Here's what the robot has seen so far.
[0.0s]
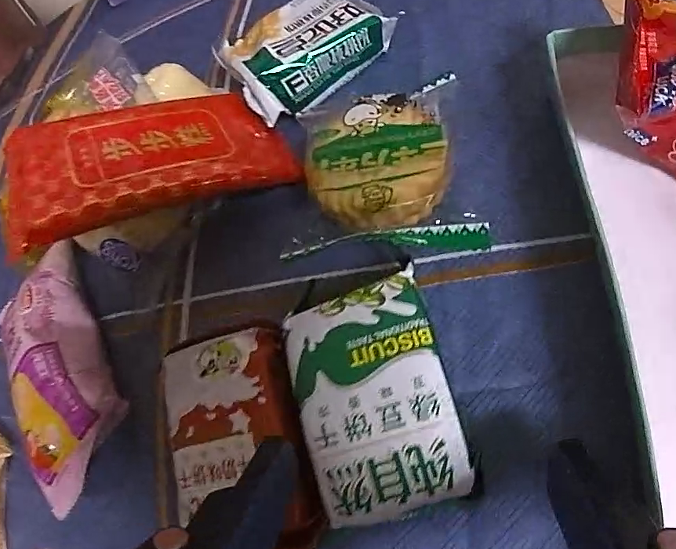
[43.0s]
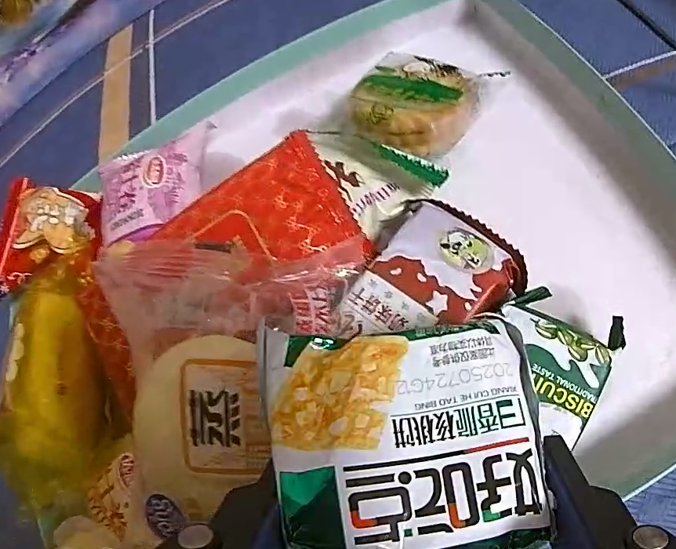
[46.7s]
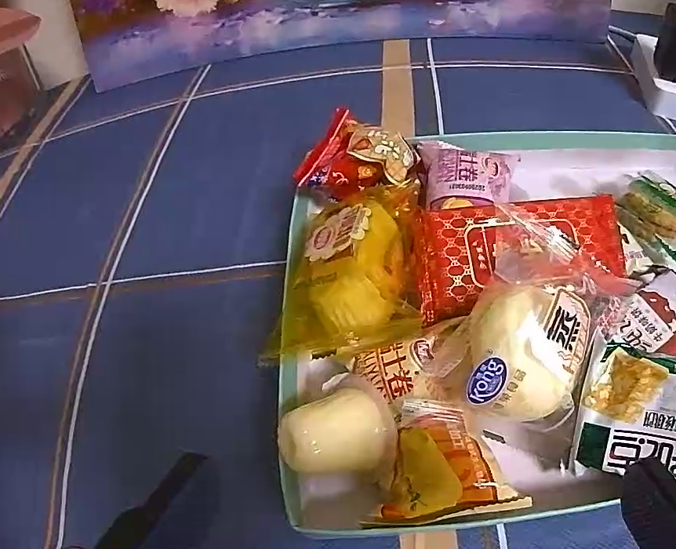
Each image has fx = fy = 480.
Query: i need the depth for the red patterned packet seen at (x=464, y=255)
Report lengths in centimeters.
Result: 22.7
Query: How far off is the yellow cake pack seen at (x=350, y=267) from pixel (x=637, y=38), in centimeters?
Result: 41.1
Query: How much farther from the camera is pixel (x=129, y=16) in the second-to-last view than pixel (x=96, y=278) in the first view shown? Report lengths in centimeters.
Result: 14.5
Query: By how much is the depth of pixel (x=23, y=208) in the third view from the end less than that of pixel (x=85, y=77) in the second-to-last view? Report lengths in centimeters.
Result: 22.1
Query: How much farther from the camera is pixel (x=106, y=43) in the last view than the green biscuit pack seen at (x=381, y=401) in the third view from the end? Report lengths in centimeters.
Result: 35.7
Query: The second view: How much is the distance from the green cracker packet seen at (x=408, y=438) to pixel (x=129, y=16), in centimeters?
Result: 42.8
